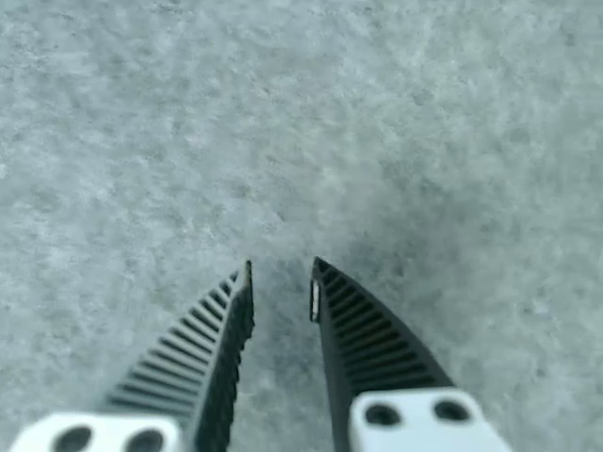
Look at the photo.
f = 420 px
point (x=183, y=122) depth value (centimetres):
14.7
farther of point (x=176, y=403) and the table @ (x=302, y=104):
table @ (x=302, y=104)
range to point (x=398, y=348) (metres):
0.093
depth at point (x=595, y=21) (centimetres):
18.1
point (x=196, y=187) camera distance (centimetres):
14.8
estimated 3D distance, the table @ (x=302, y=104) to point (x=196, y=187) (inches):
1.9
